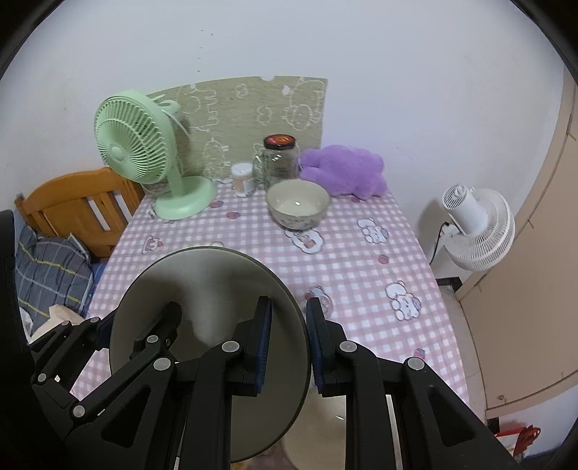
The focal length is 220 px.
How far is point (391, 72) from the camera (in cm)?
37.5
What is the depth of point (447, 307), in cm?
110.5
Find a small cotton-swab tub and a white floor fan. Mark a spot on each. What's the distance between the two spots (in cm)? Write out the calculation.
Small cotton-swab tub: pixel (242, 179), depth ≈ 49.6 cm
White floor fan: pixel (477, 227), depth ≈ 49.2 cm
Offset in the image plane ≈ 68.8 cm
Depth offset = 49.6 − 49.2 = 0.4 cm
Straight-line distance = √(offset in the image plane² + depth offset²) = √(68.8² + 0.4²) = 68.8 cm
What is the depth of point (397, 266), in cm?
40.3
